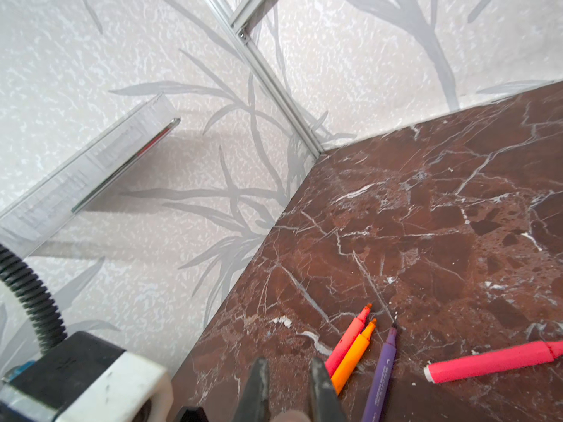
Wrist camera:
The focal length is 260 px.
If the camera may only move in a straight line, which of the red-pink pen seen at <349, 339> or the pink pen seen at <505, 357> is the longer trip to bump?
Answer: the red-pink pen
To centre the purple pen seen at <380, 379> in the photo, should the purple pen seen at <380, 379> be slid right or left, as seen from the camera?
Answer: left
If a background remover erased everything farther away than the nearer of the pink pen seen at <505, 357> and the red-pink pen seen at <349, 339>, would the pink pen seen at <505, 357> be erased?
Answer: no
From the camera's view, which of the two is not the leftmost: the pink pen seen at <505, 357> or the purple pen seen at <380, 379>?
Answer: the pink pen
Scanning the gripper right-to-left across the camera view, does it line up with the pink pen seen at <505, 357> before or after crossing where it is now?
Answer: before
